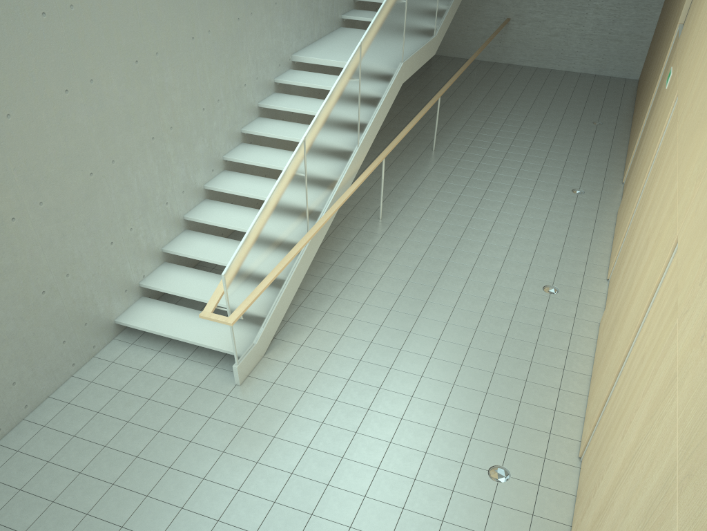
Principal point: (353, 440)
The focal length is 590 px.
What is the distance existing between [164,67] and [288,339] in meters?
2.85

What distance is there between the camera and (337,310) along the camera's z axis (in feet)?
21.4

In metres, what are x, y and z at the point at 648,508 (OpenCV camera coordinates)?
(1.25, 0.28, 2.48)

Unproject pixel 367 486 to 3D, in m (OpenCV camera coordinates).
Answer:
(0.12, 0.37, 4.79)

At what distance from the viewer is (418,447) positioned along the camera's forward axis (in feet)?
16.7

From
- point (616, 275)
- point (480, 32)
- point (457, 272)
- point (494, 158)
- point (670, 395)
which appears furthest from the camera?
point (480, 32)

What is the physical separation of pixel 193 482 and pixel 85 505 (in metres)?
0.83

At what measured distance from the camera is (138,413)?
5327 millimetres

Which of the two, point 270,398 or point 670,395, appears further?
point 270,398

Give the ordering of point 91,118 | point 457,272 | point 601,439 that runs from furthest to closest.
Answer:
point 457,272 > point 91,118 > point 601,439

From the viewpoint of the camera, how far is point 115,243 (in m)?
5.73

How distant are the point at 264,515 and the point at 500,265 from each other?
15.1 ft

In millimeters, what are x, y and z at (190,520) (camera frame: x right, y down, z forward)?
(-1257, 612, 4515)

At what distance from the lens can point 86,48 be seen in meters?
4.80

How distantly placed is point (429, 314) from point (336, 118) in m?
2.23

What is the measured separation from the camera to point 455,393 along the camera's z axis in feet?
18.4

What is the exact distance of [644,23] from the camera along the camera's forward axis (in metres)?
12.2

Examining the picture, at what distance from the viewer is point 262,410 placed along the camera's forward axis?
539 cm

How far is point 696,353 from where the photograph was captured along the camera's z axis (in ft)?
8.03

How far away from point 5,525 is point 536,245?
6.75 m

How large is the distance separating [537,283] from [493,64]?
9.42 m

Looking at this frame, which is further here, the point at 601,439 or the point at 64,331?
the point at 64,331

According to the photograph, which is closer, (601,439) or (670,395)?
(670,395)
